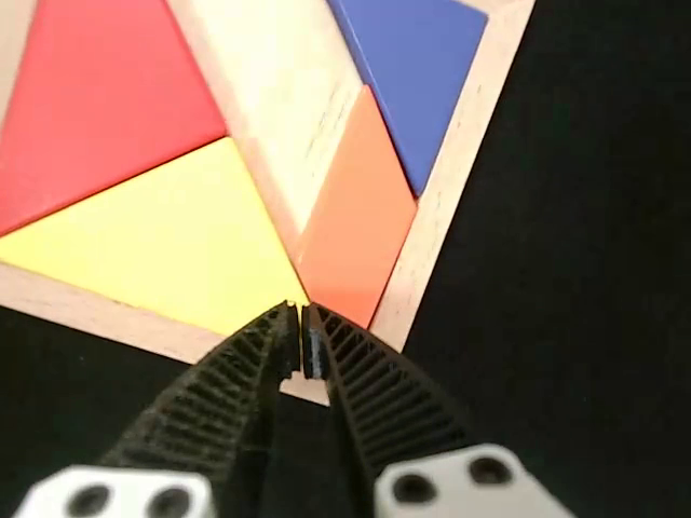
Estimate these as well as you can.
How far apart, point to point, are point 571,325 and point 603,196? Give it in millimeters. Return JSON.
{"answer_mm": 39}
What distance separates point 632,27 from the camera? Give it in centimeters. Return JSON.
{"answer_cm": 14}
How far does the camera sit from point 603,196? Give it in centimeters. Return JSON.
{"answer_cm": 14}
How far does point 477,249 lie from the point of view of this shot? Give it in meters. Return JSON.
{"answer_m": 0.14}
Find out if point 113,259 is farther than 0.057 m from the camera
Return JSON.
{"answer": true}
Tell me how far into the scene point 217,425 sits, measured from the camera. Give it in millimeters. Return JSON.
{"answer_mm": 88}
